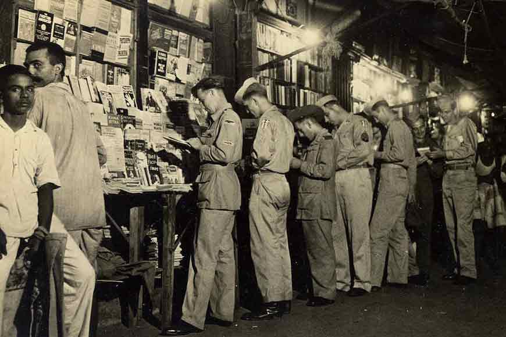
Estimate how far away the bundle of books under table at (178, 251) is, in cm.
539.5
